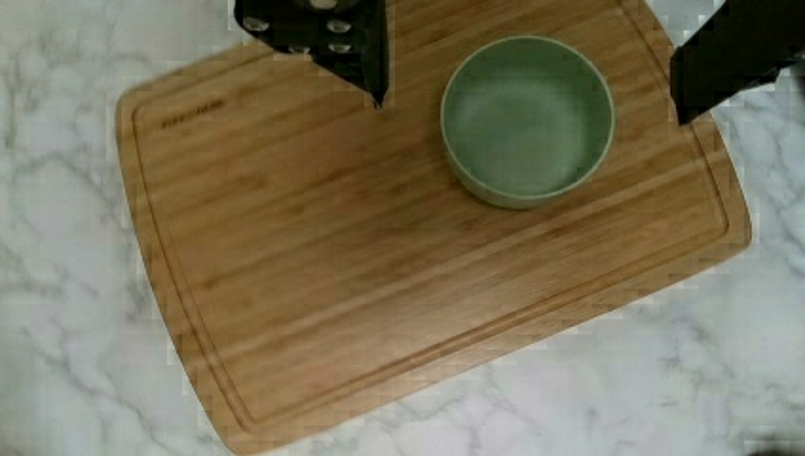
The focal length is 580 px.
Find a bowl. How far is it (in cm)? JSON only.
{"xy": [526, 99], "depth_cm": 43.8}
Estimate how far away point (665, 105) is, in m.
0.446
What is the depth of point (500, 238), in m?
0.424
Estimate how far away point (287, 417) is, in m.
0.404
